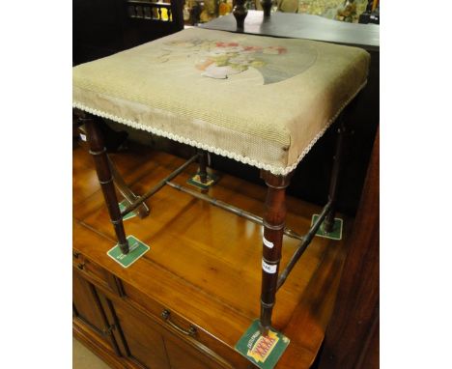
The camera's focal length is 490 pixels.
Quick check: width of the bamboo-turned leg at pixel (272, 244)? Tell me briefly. Maybe 1.3 inches.
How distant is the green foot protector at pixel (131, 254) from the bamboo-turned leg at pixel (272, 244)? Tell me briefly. Close to 21.9 inches.
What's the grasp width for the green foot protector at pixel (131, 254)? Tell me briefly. roughly 4.1 inches
